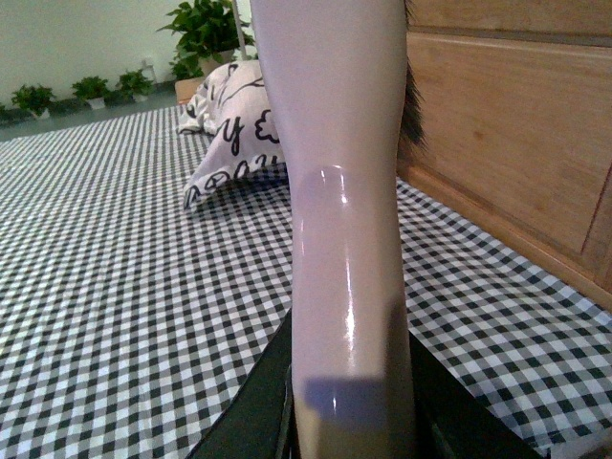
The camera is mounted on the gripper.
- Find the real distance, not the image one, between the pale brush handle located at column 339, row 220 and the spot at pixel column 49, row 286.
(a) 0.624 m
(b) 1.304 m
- a
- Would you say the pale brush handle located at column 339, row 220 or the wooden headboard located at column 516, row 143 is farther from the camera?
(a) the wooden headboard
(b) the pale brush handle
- a
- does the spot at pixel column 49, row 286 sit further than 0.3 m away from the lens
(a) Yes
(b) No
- a
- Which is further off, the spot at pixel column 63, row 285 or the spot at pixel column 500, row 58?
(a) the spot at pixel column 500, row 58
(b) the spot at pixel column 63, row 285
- b
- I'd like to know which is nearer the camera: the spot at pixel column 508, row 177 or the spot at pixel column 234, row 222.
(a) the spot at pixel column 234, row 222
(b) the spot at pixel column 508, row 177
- b
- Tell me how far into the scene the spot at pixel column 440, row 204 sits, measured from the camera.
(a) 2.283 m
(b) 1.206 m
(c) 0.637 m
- c
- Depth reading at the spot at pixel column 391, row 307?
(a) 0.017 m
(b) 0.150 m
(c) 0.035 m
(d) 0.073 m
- d
